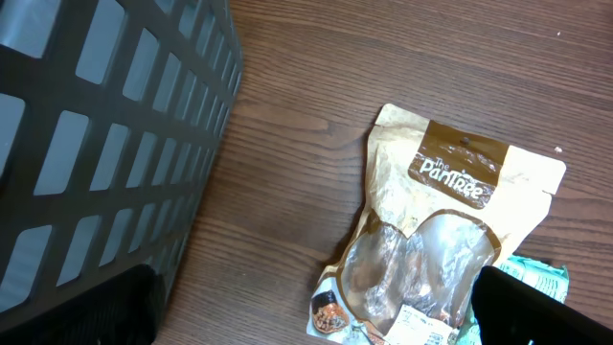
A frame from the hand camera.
- end effector to the brown Pantree snack bag located at (461, 188) axial: 0.159 meters
- gap fingertips the snack pouch located at (548, 278): 0.271 meters
- the brown Pantree snack bag located at (461, 188) left-right offset: Right: 0.130 meters
